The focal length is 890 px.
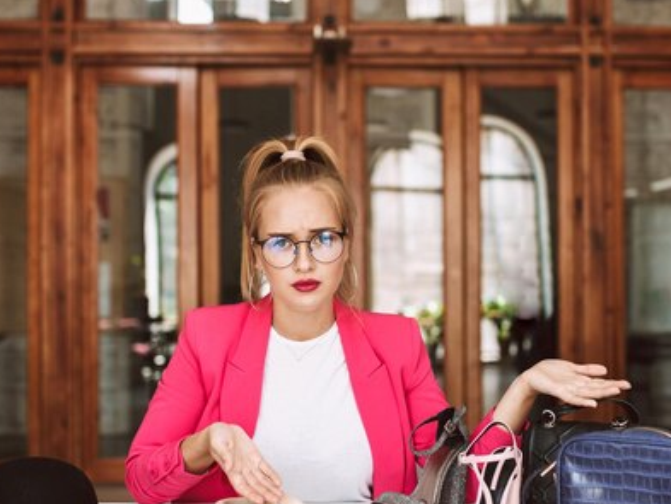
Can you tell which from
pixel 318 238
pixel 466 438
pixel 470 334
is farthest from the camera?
pixel 470 334

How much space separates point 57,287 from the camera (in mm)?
4289

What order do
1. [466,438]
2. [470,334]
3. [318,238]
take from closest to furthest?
1. [466,438]
2. [318,238]
3. [470,334]

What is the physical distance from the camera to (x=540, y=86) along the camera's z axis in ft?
14.3

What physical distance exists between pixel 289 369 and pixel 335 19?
269cm

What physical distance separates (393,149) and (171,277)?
124cm

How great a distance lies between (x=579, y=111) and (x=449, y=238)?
0.89m

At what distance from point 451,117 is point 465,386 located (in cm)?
132

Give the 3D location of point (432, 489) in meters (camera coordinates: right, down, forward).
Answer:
(0.16, 0.39, 1.46)

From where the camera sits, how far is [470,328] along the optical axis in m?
4.28

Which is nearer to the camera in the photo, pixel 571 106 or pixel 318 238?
pixel 318 238

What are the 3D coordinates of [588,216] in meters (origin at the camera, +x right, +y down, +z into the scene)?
(1.22, -0.17, 4.26)

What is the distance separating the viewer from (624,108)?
4364 millimetres

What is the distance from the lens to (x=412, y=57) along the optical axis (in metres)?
4.30

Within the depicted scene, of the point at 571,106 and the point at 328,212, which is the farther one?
the point at 571,106

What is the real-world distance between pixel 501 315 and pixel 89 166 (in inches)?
83.3

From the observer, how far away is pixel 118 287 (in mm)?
4352

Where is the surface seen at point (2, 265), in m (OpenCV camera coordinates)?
(-1.60, 0.07, 4.37)

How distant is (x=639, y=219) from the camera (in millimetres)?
4328

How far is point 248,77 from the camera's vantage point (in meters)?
4.38

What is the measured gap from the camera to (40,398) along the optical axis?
14.0ft

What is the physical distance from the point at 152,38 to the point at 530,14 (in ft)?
5.98
